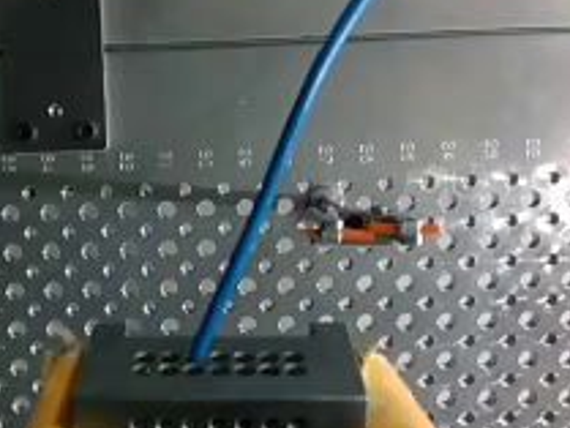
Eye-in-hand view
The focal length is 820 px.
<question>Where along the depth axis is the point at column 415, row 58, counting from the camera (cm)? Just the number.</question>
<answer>41.4</answer>
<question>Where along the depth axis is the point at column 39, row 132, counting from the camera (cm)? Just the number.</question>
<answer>40.1</answer>
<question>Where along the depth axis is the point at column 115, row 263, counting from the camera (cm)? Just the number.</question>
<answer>41.2</answer>
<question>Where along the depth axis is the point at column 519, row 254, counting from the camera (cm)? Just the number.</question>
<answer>42.3</answer>
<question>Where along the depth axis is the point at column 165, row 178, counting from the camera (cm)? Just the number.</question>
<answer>41.1</answer>
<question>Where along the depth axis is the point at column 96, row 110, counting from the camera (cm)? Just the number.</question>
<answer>40.1</answer>
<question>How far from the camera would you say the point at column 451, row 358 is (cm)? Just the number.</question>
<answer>42.7</answer>
